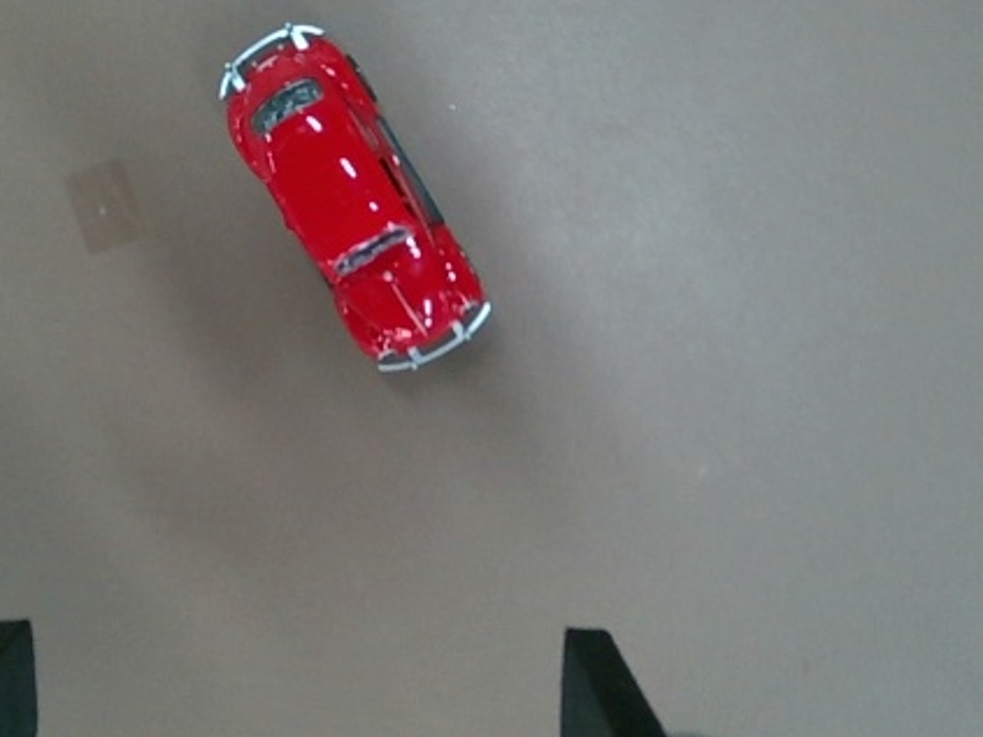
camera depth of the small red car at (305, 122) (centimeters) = 27.0
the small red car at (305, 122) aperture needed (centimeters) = 4.3
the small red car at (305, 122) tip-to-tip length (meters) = 0.116
